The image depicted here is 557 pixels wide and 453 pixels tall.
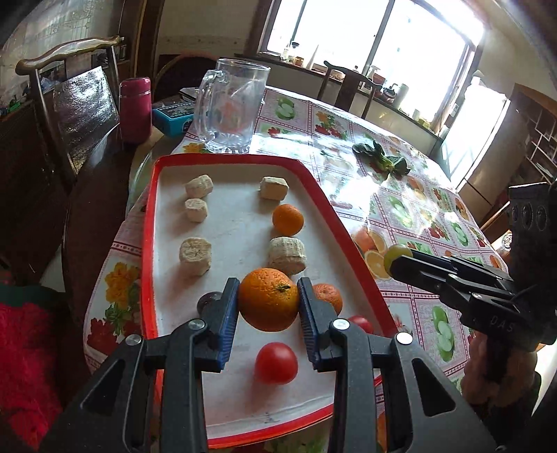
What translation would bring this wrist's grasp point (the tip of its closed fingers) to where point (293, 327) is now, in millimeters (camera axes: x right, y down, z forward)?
(24, 52, 44)

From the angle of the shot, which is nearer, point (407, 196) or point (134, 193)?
point (134, 193)

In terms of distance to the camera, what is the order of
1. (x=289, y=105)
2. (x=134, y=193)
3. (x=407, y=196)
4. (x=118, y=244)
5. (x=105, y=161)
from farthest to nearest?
(x=289, y=105) > (x=407, y=196) > (x=105, y=161) > (x=134, y=193) > (x=118, y=244)

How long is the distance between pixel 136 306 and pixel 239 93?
0.934 ft

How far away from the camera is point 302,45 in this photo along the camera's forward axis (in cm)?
118.6

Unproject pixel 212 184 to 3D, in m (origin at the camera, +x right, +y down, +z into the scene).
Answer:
(-0.064, -0.052, 0.240)

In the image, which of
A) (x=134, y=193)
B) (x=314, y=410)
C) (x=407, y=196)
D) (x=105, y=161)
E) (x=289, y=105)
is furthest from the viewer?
(x=289, y=105)

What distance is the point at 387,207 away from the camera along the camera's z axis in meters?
0.355

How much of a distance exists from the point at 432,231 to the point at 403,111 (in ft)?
5.472

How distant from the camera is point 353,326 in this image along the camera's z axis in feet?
0.242

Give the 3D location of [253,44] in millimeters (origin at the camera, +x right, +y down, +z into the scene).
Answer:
(-102, -1380, 1164)

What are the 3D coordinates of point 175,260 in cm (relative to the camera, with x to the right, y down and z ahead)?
(-8.7, 3.0, 18.8)

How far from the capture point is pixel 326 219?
0.855 ft

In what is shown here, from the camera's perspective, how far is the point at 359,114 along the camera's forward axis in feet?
4.524

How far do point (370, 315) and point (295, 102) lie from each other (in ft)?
1.647

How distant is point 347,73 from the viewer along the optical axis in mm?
1153

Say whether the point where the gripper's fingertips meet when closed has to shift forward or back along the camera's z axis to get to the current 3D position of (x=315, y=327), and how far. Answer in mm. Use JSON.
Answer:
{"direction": "back", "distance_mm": 52}

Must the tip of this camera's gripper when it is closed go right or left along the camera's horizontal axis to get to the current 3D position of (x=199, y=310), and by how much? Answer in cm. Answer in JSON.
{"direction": "left", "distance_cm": 5.2}

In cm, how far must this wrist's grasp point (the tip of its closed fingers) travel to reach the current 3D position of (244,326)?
6.1

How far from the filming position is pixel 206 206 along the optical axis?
22.1 centimetres

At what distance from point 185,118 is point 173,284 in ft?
0.974

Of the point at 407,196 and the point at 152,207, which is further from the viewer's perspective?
the point at 407,196

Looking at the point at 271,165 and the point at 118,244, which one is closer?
the point at 118,244

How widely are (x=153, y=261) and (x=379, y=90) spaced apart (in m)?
1.883

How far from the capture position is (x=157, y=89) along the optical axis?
1383 millimetres

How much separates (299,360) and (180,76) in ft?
6.312

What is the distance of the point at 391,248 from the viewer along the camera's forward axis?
0.145m
